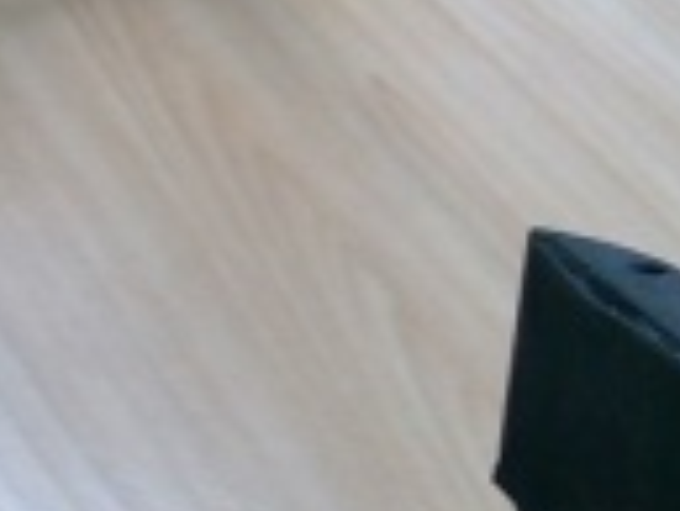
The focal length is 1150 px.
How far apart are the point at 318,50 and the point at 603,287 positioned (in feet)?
1.010

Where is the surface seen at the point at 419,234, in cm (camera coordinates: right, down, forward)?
(2.2, -0.6, 36.0)

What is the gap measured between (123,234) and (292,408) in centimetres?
6.9

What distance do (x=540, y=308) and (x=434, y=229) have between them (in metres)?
0.262

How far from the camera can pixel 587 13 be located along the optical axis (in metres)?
0.444

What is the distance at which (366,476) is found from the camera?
1.010 feet

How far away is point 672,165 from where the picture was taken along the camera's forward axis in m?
0.409

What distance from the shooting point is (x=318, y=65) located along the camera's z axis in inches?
15.29

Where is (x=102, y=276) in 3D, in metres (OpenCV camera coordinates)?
(-0.067, 0.006, 0.317)

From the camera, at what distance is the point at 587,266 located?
97 millimetres

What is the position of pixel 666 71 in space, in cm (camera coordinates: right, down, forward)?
(11.1, -6.5, 43.7)

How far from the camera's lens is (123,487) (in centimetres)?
28.4

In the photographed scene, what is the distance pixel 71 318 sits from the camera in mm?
306

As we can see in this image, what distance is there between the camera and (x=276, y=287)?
33.3 centimetres

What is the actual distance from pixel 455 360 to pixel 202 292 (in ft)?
0.241

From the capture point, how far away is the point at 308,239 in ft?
1.135
